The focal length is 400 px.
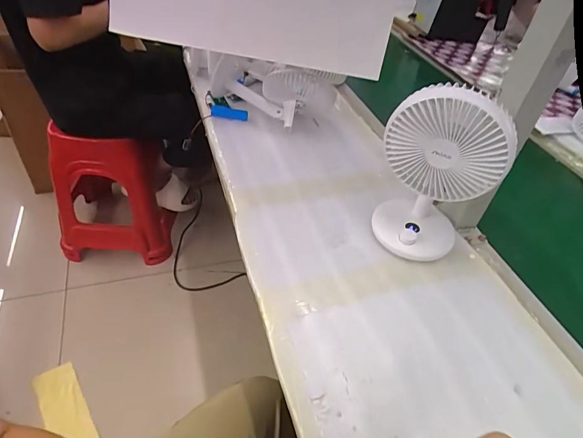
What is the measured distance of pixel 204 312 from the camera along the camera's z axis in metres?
1.421

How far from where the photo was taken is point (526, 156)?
0.778 m

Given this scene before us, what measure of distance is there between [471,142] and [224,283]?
3.899 feet

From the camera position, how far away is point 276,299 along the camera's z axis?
0.465 meters

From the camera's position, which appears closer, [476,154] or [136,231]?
[476,154]

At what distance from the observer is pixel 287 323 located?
440 millimetres

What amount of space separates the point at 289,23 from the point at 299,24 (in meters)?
0.016

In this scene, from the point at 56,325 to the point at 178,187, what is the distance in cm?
64.3

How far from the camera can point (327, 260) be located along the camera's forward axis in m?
0.524

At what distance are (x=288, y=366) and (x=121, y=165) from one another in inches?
42.63

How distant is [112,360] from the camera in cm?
140.2

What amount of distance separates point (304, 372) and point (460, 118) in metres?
0.289

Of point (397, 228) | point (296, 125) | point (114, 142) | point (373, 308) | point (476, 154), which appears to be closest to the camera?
point (476, 154)

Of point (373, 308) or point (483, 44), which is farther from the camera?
point (483, 44)

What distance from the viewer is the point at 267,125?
30.35 inches

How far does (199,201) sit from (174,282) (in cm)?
32.2

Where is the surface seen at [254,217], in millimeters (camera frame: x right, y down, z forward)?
(-52, -2, 564)

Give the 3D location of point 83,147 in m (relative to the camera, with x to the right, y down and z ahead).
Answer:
(-0.648, -0.222, 1.251)

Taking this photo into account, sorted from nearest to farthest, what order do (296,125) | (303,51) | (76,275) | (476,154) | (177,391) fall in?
(476,154) < (303,51) < (296,125) < (177,391) < (76,275)

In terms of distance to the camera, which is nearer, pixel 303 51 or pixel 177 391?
pixel 303 51

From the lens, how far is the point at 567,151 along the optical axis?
2.551 feet

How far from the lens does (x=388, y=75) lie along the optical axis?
1.185 metres

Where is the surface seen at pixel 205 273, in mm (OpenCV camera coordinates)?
(-319, 203, 1486)
